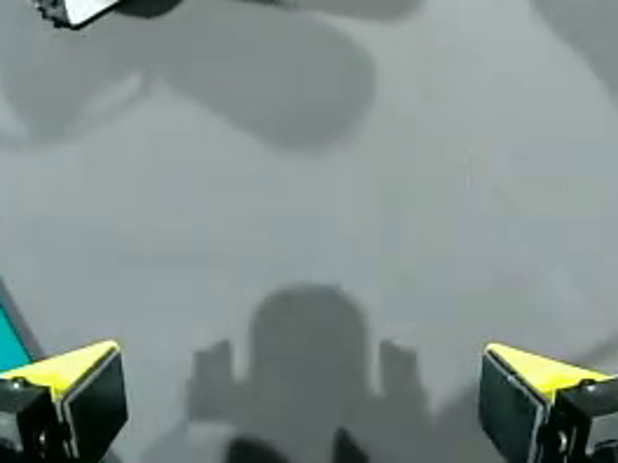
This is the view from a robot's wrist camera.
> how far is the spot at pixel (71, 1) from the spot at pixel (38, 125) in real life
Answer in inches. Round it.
4 in
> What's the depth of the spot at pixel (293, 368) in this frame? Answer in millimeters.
284 mm
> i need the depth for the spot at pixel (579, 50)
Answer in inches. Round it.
14 in
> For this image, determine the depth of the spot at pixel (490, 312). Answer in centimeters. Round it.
30 cm
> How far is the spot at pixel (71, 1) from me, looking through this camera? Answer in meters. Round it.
0.31 m
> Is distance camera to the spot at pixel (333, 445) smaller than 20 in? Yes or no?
yes
